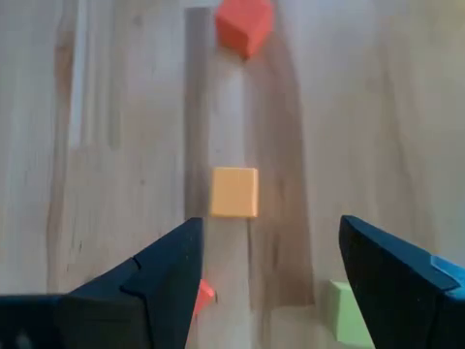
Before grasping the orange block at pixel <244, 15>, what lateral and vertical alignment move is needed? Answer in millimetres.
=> Slide 12 mm left and 84 mm up.
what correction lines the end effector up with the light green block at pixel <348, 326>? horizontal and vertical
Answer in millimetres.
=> Move 48 mm right and 88 mm down.
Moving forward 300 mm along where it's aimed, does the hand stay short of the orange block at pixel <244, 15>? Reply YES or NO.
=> NO.
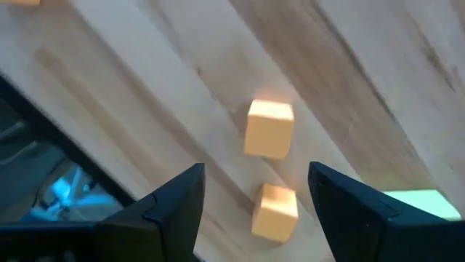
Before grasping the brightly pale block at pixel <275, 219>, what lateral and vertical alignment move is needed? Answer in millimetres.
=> Slide 18 mm right and 69 mm down.
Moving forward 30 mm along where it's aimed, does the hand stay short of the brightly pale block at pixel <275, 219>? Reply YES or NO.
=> YES.
